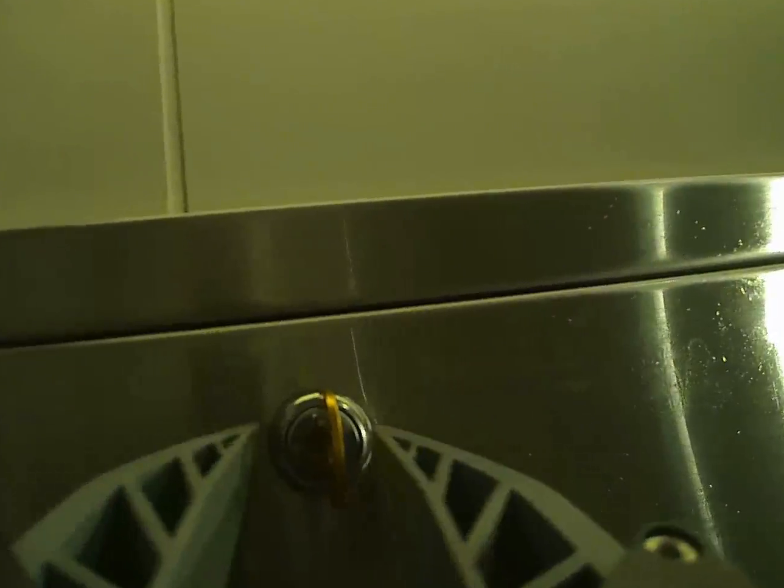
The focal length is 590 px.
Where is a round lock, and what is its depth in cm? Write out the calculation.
Location: (321, 437)
Endpoints: (309, 491), (331, 392)
Apparent size = √((331 − 309)² + (491 − 392)²) = 101 px
Real size ≈ 2.1 cm
Distance = focal length × real size / apparent size = 590 × 2.1 / 101 = 12.3 cm
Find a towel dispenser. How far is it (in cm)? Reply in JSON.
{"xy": [646, 434], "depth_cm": 13.6}
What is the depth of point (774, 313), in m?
0.15
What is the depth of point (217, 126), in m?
0.14
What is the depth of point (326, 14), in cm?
15.2
